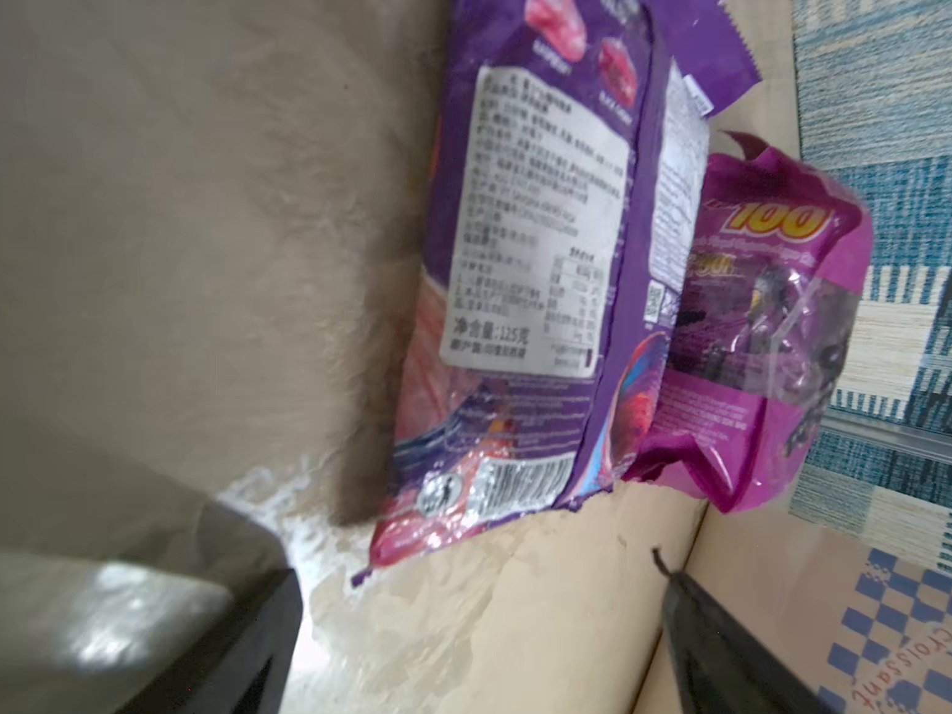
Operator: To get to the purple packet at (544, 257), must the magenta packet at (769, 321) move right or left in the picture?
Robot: left
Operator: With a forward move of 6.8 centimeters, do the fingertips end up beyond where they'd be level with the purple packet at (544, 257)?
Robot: yes
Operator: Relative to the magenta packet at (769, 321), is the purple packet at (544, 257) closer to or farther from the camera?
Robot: closer
